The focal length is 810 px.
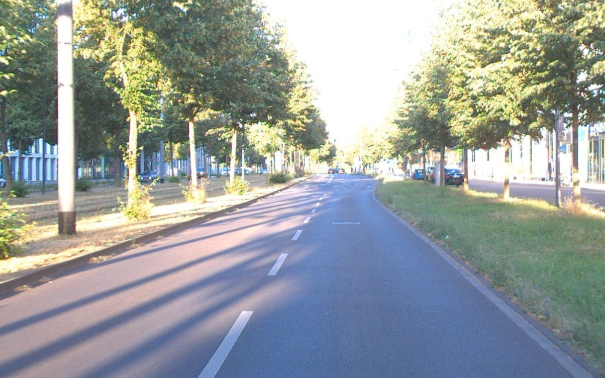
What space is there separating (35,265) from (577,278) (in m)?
7.63

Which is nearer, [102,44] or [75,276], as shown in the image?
[75,276]

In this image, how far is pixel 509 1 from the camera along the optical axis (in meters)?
20.7

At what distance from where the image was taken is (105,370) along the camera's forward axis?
21.7 ft

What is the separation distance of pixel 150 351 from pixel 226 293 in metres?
3.33

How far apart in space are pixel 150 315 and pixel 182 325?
0.68m

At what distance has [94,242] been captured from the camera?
16.5 meters

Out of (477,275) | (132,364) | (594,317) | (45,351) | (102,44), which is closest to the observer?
(132,364)

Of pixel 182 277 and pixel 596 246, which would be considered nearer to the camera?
pixel 182 277

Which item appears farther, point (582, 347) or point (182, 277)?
point (182, 277)

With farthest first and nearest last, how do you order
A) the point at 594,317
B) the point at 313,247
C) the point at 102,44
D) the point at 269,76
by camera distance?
the point at 269,76
the point at 102,44
the point at 313,247
the point at 594,317

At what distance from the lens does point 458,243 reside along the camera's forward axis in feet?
52.2

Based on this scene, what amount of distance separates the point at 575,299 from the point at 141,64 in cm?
1641

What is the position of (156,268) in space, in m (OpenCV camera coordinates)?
(-2.40, 1.24, 13.61)

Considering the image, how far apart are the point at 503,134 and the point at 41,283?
23.3m

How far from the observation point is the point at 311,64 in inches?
2847

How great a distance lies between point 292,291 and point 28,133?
6339cm

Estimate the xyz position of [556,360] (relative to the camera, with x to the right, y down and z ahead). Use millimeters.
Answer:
(2176, 1401, 6856)

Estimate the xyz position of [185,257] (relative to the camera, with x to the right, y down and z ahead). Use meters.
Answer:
(-2.12, 1.18, 14.94)

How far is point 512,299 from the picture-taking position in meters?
9.81

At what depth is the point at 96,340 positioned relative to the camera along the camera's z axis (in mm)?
7763

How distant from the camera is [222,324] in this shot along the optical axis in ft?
28.0

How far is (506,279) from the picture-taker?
1064 centimetres
